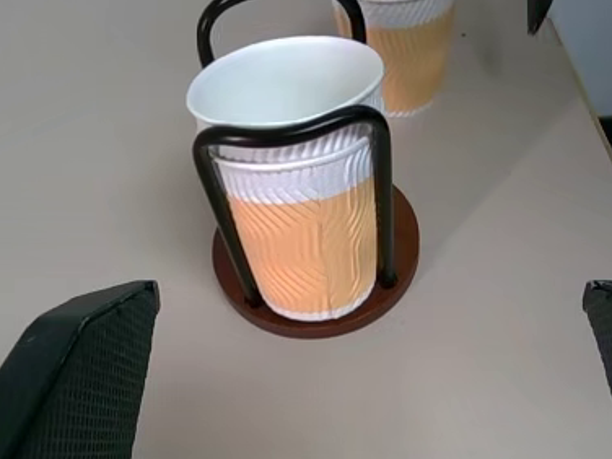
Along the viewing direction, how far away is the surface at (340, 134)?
~214 millimetres
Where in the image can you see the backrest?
not in this picture
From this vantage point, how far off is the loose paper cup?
~319 millimetres
